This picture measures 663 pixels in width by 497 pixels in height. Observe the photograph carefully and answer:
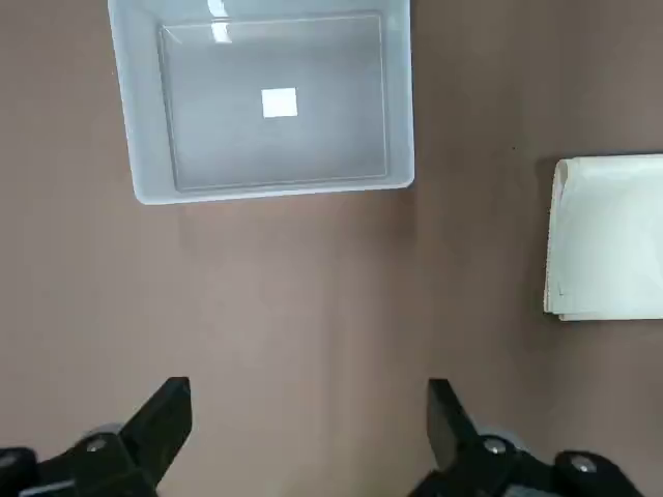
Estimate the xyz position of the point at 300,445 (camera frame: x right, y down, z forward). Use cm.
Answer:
(-5.0, 29.9, 62.3)

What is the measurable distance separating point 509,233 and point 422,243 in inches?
5.02

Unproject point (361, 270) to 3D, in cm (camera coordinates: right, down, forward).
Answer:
(4.0, 2.4, 58.3)

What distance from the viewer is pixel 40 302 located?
0.574m

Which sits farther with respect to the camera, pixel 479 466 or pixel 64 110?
pixel 64 110

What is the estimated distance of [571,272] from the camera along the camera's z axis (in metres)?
0.577

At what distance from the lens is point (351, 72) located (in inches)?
21.26

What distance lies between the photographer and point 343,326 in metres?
0.595

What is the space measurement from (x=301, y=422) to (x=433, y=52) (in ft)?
1.864

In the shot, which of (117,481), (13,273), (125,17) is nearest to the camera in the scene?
(117,481)

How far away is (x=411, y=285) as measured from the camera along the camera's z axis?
0.588 m

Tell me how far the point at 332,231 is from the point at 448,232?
0.546 feet

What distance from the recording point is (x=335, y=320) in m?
0.593

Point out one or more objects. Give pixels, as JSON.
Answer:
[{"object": "clear plastic box", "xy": [398, 124]}]

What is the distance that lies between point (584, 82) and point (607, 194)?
15.8cm

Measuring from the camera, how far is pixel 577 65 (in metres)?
0.545

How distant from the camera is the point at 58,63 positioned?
0.523 metres

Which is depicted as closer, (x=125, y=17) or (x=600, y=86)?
(x=125, y=17)
